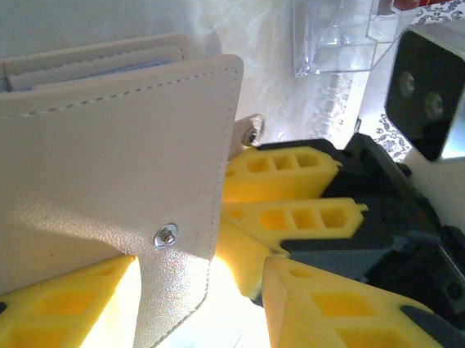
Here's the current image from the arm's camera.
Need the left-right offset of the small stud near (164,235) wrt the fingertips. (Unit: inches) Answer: Roughly 0.4 in to the left for the small stud near (164,235).
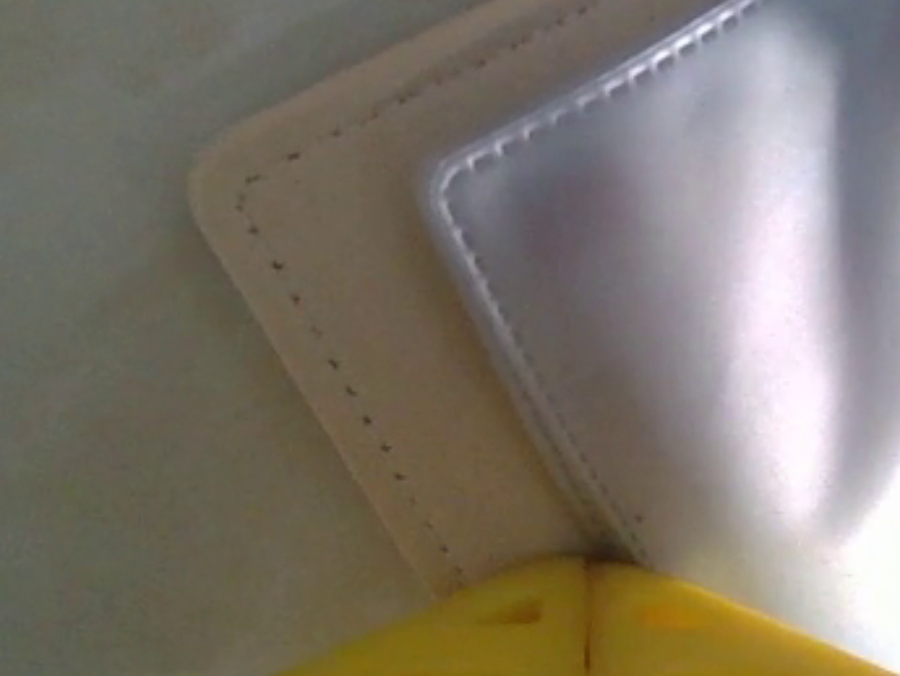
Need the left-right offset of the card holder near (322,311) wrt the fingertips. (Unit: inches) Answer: Roughly 0.8 in to the left for the card holder near (322,311).
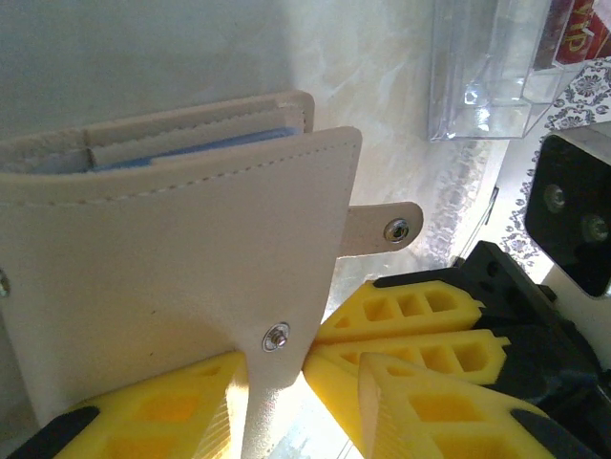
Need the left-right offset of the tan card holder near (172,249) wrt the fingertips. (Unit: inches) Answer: Roughly 0.9 in to the left for the tan card holder near (172,249).
